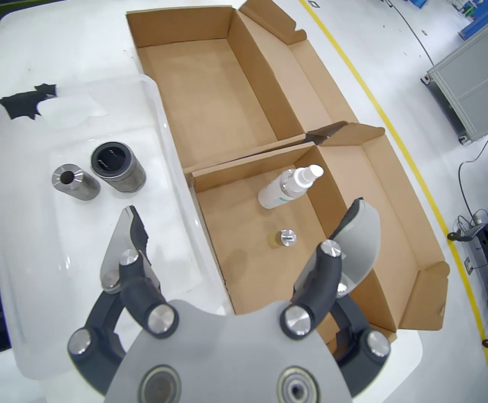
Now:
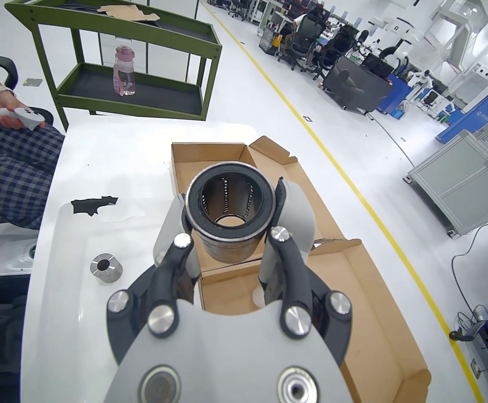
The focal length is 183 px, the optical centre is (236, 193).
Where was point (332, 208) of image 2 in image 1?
hidden
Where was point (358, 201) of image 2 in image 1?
[371, 107]
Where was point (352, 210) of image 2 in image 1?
[363, 117]
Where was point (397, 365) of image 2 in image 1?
[414, 258]
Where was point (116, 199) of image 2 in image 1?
[53, 87]
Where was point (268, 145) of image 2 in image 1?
[266, 9]
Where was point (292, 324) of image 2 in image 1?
on the gripper
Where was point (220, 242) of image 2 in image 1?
moved
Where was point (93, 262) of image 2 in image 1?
[54, 175]
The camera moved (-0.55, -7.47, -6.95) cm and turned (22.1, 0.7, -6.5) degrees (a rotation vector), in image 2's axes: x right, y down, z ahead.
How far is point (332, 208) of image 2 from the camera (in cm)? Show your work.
Match in image 1: hidden, so can't triangulate
Depth ≈ 150.5 cm
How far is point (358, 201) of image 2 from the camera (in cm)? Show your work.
Match in image 1: (371, 107)
Lens distortion: too large to triangulate
Depth ≈ 168.4 cm
